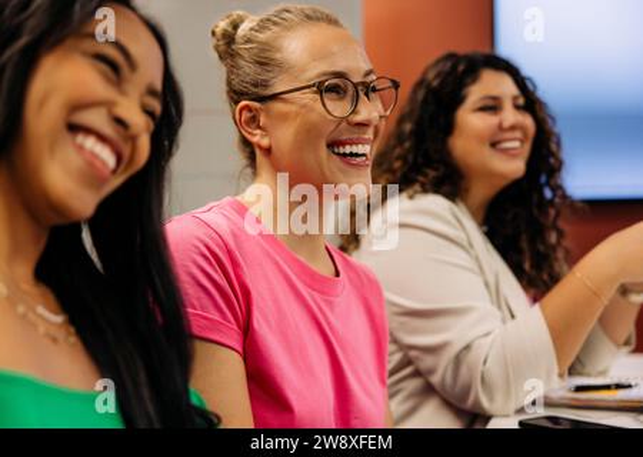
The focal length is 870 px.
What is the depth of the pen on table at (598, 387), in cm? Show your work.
Opposite edges: (570, 388), (635, 384)
True size ~ 9.1 cm
Size in the image = sqrt((635 - 570)**2 + (388 - 384)**2) = 65 px
Distance from the camera = focal length * true size / size in the image = 870 * 9.1 / 65 = 121.8 cm
